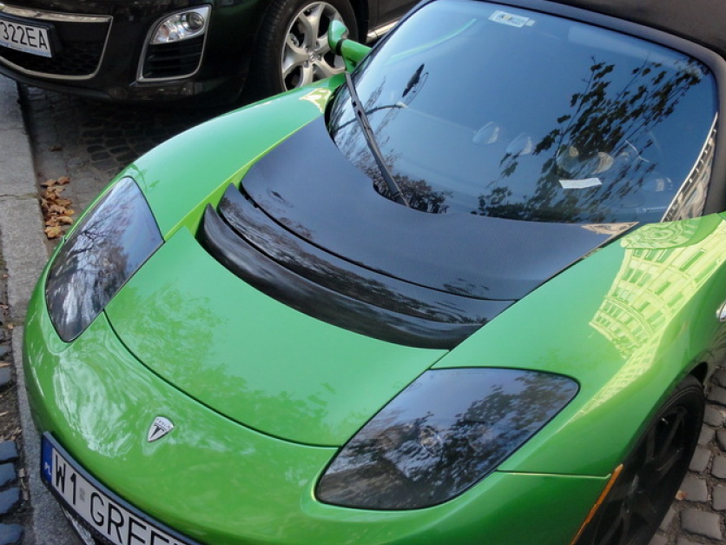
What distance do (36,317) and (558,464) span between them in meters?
1.52

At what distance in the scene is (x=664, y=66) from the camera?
278 cm

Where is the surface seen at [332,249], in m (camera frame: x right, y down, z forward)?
(-0.08, -0.07, 2.54)

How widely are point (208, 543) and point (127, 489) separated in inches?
9.4

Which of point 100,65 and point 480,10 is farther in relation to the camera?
point 100,65

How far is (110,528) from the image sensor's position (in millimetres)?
2137

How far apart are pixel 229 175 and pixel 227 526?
130 cm

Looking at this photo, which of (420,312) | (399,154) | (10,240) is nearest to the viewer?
(420,312)

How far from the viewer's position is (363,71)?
3308 mm

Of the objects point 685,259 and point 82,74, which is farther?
point 82,74

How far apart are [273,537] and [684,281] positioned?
1.26m

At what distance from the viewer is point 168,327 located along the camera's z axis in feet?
7.75

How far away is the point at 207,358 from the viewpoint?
224 centimetres

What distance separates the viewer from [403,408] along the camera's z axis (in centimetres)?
208

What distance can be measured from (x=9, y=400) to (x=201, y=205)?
1049mm

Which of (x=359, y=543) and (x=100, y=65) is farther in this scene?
(x=100, y=65)

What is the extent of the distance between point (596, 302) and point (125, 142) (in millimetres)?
3394

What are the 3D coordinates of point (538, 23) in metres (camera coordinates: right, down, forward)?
(0.59, -0.84, 3.00)

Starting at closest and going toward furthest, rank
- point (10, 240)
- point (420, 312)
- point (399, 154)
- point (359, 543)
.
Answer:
point (359, 543) → point (420, 312) → point (399, 154) → point (10, 240)

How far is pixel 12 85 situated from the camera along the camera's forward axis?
5514mm

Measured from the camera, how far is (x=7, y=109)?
520cm

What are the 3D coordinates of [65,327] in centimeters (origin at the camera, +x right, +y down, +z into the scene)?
(-80, 15, 249)

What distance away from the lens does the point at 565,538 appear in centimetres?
201
